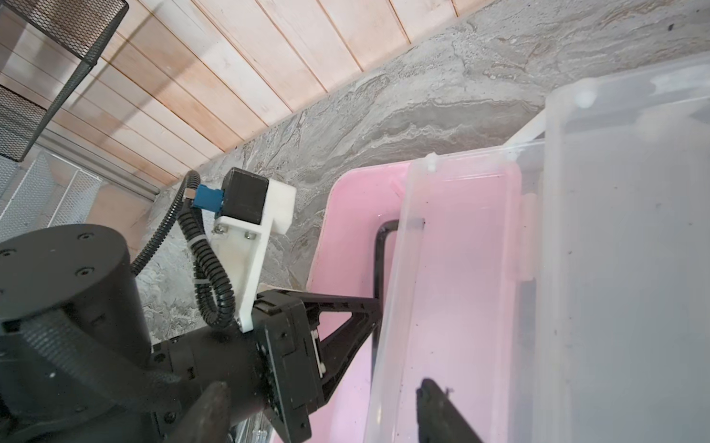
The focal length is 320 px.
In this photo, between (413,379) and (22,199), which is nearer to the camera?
(413,379)

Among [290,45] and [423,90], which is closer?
[423,90]

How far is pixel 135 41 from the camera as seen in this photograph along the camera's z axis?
459mm

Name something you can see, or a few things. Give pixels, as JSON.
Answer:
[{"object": "frosted lid", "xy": [673, 233]}]

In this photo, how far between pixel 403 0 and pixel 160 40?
363mm

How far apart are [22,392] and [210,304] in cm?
8.4

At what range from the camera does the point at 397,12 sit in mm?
428

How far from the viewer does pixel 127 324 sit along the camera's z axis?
12.5 centimetres

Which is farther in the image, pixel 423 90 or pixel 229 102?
pixel 229 102

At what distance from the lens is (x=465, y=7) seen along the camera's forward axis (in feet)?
1.389

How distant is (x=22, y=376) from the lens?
10.1cm

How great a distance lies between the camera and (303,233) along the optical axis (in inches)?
16.03

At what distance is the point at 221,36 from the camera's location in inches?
17.84

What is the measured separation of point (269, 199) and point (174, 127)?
1.765 feet

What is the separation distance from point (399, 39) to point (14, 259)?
473mm

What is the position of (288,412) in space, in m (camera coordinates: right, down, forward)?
(-0.035, 0.093, 0.164)

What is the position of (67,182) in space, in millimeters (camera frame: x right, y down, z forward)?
(-591, -75, 588)

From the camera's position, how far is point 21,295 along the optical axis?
0.317ft
